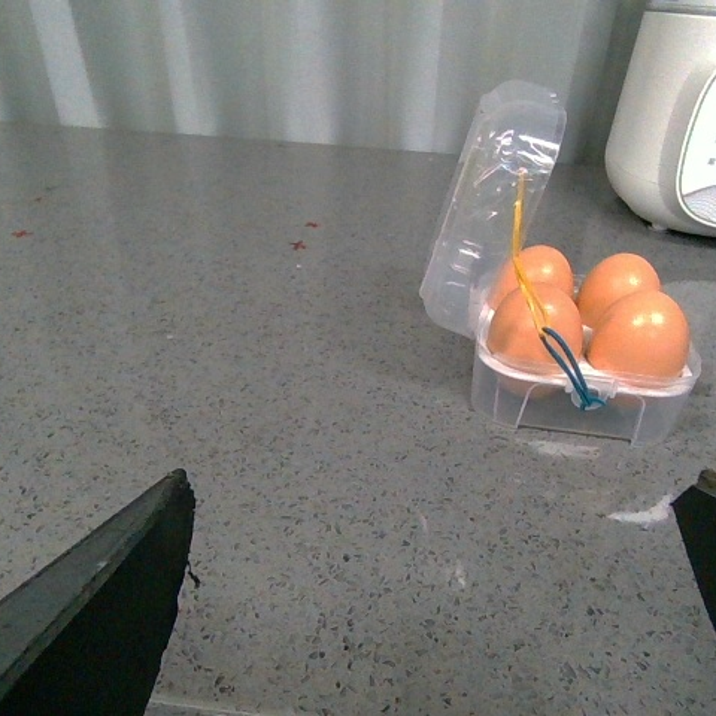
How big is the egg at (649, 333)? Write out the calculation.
Actual size: about 4.0 cm
Edge pixels: (594, 327), (690, 338)
Size in pixels = sqrt((690 - 594)^2 + (338 - 327)^2) = 97 px
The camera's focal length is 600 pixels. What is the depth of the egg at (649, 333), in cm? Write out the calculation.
Depth = focal length * actual size / size in pixels = 600 * 4.0 / 97 = 24.7 cm
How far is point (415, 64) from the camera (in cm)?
70.3
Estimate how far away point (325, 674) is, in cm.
17.6
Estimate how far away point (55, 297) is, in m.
0.365
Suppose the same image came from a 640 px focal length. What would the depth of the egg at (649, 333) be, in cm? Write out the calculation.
Depth = focal length * actual size / size in pixels = 640 * 4.0 / 97 = 26.4 cm
